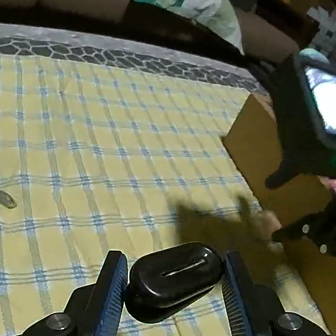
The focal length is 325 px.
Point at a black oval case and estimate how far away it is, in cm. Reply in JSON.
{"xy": [174, 281], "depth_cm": 10.6}
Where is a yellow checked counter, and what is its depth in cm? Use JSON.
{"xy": [19, 134], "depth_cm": 29.8}
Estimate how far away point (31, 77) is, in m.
0.37
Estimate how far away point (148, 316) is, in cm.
11.0
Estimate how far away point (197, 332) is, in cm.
23.5
